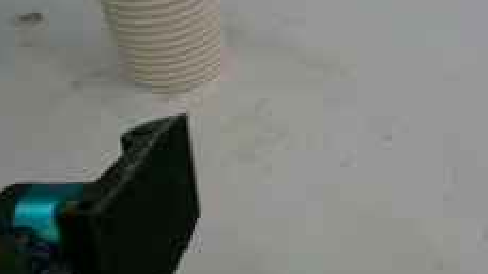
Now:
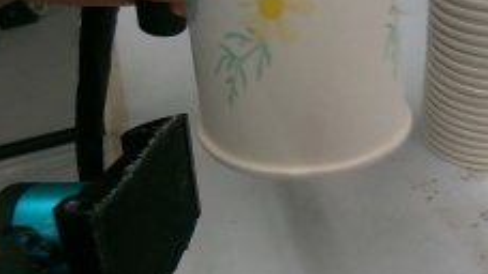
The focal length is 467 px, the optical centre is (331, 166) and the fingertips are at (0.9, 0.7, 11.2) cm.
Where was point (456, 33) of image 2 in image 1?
out of view
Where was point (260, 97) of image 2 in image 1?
out of view
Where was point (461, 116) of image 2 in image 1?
[142, 47]
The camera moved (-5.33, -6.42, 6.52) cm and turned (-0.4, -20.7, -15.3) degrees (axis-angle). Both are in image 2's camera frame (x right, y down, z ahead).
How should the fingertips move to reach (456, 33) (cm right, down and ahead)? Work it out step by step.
Same point in image 1: out of view, so can't triangulate
Estimated depth ≈ 21.8 cm
Right of the camera = (x - centre x) × depth / focal length = (456 - 331) × 21.8 / 467 = 5.8 cm
Down from the camera = (y - centre y) × depth / focal length = (33 - 166) × 21.8 / 467 = -6.2 cm
From the fingertips = (right, down, depth) - fingertips = (5.8, -6.2, 21.8) - (0.9, 0.7, 11.2) = (4.9, -6.9, 10.6) cm
Between the fingers? no
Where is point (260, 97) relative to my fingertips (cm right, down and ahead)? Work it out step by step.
Same point in image 1: out of view, so can't triangulate
Estimated depth ≈ 12.1 cm
Right of the camera = (x - centre x) × depth / focal length = (260 - 331) × 12.1 / 467 = -1.8 cm
Down from the camera = (y - centre y) × depth / focal length = (97 - 166) × 12.1 / 467 = -1.8 cm
From the fingertips = (right, down, depth) - fingertips = (-1.8, -1.8, 12.1) - (0.9, 0.7, 11.2) = (-2.7, -2.5, 0.9) cm
Between the fingers? no
